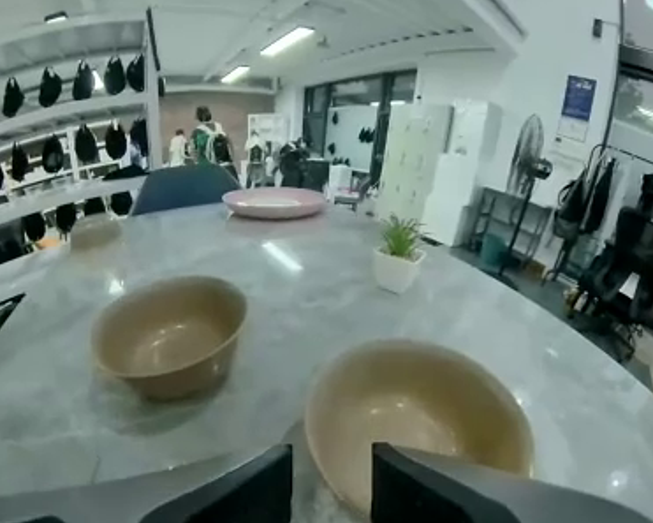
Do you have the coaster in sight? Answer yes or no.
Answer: no
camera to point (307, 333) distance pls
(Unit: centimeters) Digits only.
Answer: 23.4
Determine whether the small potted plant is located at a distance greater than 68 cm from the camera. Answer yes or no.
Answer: no
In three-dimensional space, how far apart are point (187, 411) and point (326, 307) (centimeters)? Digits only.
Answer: 16.8
